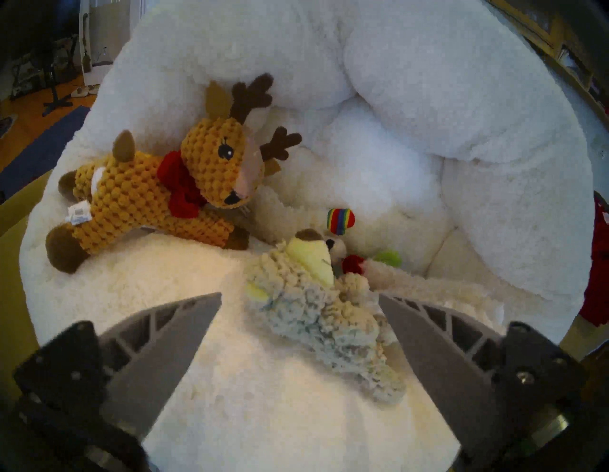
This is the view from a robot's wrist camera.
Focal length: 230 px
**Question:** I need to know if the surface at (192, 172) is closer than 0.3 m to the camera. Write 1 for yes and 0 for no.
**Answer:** 1

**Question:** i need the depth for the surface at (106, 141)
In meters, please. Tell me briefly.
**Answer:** Depth: 0.167 m.

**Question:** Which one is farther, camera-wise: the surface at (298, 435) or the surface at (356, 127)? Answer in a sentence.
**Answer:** The surface at (356, 127) is further away.

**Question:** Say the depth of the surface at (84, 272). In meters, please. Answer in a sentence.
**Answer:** The surface at (84, 272) sits about 0.129 m away.

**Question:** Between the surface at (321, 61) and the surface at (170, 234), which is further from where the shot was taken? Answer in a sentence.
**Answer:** The surface at (170, 234) sits farther back.

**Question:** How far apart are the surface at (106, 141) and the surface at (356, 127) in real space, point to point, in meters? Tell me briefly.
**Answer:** 0.235 m

